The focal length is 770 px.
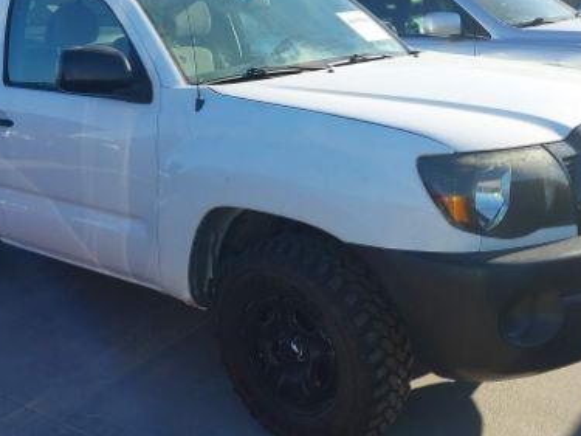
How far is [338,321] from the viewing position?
2.61 m

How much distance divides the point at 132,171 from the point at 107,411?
3.36 ft

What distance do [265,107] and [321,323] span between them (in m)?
0.79

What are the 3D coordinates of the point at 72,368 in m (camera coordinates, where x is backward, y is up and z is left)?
(-3.67, -0.72, 1.04)

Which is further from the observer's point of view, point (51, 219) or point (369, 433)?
point (51, 219)

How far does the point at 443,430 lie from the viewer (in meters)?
3.08

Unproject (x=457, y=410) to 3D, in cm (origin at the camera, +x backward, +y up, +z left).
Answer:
(-322, -78, -68)

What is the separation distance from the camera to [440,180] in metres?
2.43

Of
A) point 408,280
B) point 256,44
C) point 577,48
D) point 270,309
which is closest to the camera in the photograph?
point 408,280

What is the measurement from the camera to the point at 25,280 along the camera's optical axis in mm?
4885

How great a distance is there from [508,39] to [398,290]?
4188mm

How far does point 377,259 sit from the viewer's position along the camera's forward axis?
8.27ft

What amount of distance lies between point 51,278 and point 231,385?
195 centimetres

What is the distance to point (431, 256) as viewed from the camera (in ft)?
7.97

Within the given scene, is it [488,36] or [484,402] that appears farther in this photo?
[488,36]

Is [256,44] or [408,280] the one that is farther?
[256,44]

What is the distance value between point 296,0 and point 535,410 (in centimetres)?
221

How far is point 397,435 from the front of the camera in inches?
120

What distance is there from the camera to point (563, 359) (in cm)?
254

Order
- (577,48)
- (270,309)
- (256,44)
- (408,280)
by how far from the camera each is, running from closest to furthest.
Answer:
1. (408,280)
2. (270,309)
3. (256,44)
4. (577,48)

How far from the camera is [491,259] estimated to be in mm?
2401

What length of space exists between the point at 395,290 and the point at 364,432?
0.56 m

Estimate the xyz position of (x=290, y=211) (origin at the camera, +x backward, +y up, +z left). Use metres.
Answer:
(-2.67, 0.02, 0.00)
